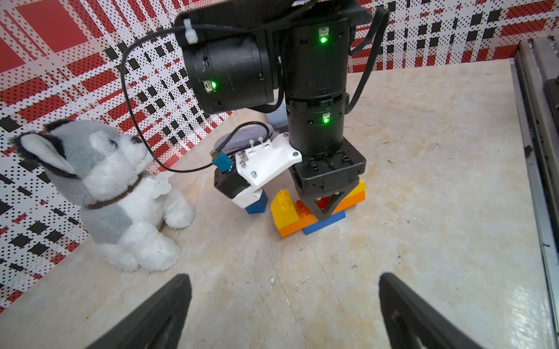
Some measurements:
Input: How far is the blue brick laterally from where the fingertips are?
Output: right: 63 millimeters
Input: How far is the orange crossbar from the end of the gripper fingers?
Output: about 162 millimeters
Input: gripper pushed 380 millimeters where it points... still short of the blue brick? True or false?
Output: false
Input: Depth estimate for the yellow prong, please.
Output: about 253 millimeters
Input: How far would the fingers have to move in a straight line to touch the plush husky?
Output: about 287 millimeters
